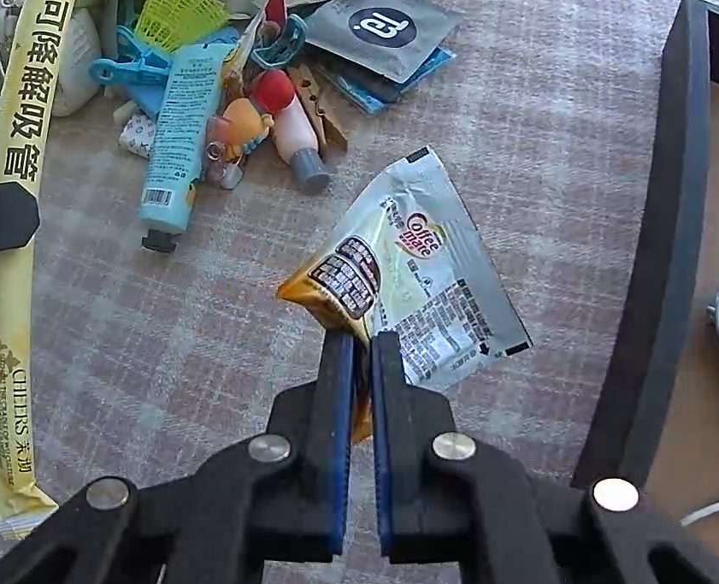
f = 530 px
[request] How far into the scene is the tray at <673, 185>, counting from the camera?
[reply] 18.4 cm
[request] What's the camera depth reading for point <156, 214>?
[reply] 23.1 cm
[request] What distance is point <36, 356> from the camera at?
[reply] 24.1 cm
[request] Camera-to-point <369, 92> range?
[reply] 25.1 cm
[request] distance from camera to point <389, 244>?
[reply] 12.8 cm
